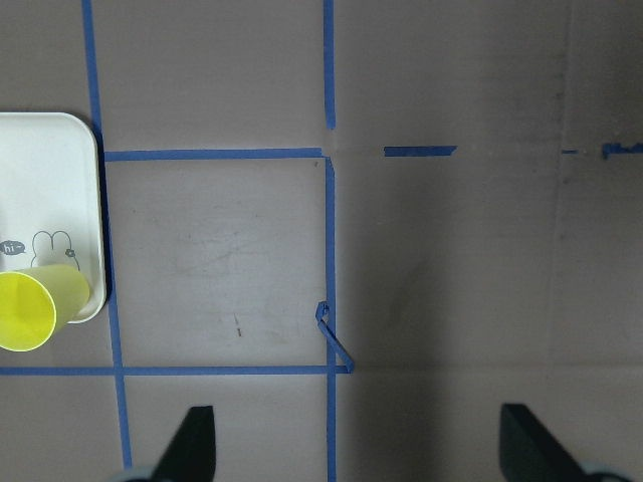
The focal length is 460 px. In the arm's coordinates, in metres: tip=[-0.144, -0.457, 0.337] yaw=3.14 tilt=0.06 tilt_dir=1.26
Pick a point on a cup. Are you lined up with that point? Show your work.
Cup: pixel (43, 311)
Spot straight below the gripper: (342, 244)
Error right in the image ≈ -0.311 m
Error up in the image ≈ -0.063 m
Image right, in the arm's axes = (cos(yaw), sin(yaw)) = (cos(3.14), sin(3.14)) = (-1.000, 0.002)
Image up, in the arm's axes = (-sin(yaw), cos(yaw)) = (-0.002, -1.000)
Move = error right * image right + error up * image up = -0.311 * (-1.000, 0.002) + (-0.063) * (-0.002, -1.000) = (0.311, 0.062) m
Target = tip + move = (-0.144, -0.457) + (0.311, 0.062) = (0.167, -0.395) m
Distance to move = sqrt(0.311^2 + 0.062^2) = 0.317 m
Lined up (within 0.02 m)? 0.317 >= 0.02, so no
